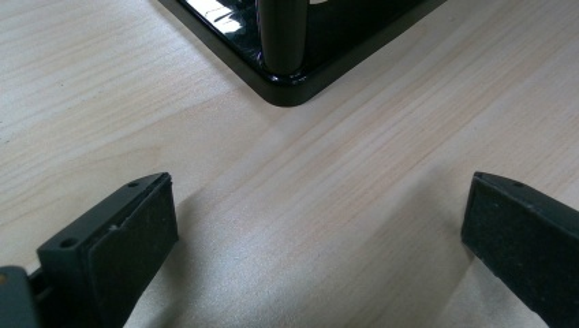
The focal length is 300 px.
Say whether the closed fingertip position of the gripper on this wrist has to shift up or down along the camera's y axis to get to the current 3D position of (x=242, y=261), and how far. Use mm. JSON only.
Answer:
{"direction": "down", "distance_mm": 23}

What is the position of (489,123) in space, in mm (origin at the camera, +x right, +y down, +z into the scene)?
(79, -16, 117)

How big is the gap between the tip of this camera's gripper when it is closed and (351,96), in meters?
0.04

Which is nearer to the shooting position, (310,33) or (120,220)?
(120,220)

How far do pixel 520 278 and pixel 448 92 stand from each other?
0.08 metres

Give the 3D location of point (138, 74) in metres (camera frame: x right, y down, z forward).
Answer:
(-0.065, -0.039, 0.127)

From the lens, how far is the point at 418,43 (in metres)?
0.14

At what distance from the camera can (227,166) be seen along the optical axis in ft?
0.35

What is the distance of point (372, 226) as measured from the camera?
99mm

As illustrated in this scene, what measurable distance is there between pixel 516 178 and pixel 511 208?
0.05m

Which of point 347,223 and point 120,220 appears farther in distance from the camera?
point 347,223

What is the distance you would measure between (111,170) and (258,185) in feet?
0.18

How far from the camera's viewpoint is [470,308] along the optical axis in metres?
0.09

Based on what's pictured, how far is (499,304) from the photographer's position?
8.8 cm

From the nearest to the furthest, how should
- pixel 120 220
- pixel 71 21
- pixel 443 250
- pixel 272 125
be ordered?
pixel 120 220
pixel 443 250
pixel 272 125
pixel 71 21

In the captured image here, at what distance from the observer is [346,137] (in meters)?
0.11

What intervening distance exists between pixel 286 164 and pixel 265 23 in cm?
4.8

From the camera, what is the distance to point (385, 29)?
0.414 feet

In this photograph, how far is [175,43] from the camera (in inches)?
5.32

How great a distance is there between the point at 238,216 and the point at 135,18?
0.11 metres

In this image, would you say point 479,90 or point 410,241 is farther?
point 479,90

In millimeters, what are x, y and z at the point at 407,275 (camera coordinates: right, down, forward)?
(37, 35, 92)

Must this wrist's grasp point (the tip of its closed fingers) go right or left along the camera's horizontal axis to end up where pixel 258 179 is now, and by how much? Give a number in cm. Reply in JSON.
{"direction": "left", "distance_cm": 2.1}

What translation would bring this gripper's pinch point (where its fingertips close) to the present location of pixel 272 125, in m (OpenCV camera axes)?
(-0.016, -0.023, 0.002)

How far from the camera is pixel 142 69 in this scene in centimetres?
12.8

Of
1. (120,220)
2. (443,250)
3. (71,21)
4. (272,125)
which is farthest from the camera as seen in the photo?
(71,21)

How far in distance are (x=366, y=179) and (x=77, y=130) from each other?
4.41 inches
